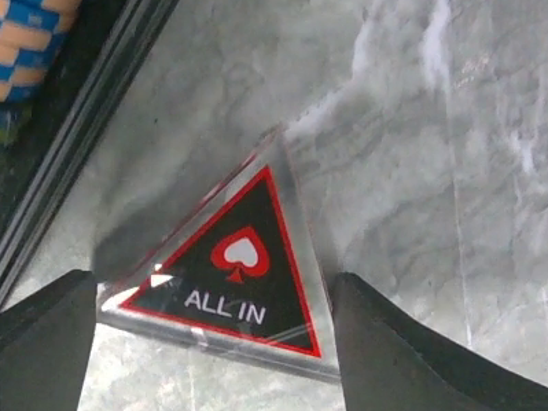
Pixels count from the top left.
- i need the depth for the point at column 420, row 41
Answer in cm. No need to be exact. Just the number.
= 13
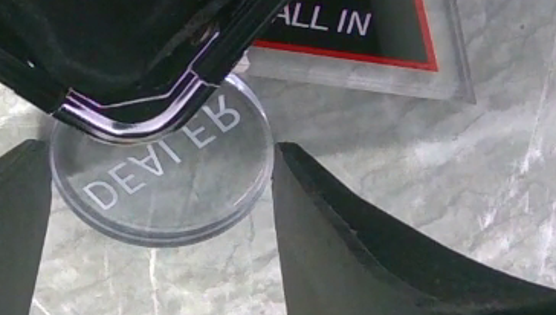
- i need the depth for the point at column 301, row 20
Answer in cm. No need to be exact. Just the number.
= 14
